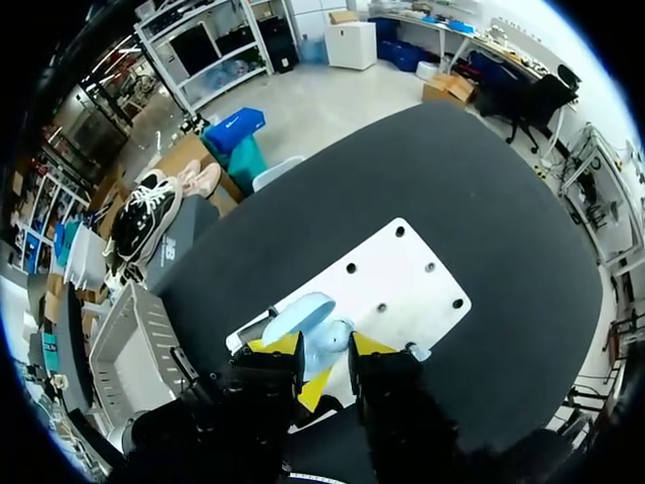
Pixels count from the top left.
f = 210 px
Of the two, pixel (256,229) and pixel (315,79), the one nearest the camera is pixel (256,229).
The difference in camera distance, pixel (341,216) minus pixel (250,361), is 21.8 cm.
The distance separating pixel (189,260) and pixel (341,216) is roughly 27.0 cm.
In camera coordinates, pixel (334,83) has a depth of 169.2 cm.
The distance between the lens and pixel (223,243) is 31.6 cm.
Seen from the camera, pixel (189,260) lies at a depth of 31.9 cm.
The segment joining pixel (250,361) and pixel (334,83) has a length of 243.0 cm.
